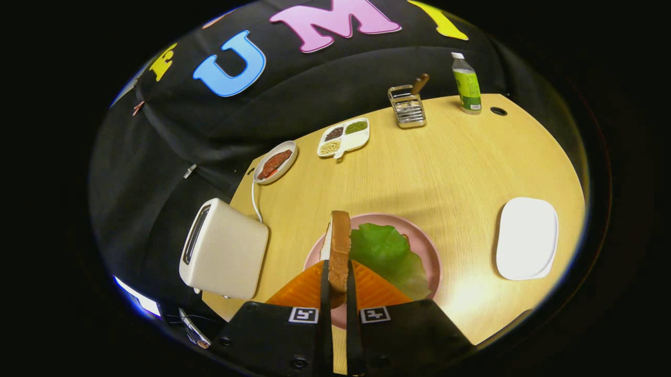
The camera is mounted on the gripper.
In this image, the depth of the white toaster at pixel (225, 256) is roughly 10 inches.
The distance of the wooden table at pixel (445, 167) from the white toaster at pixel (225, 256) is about 18 inches.
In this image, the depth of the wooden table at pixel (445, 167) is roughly 10 inches.
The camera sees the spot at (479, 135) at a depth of 10 inches.
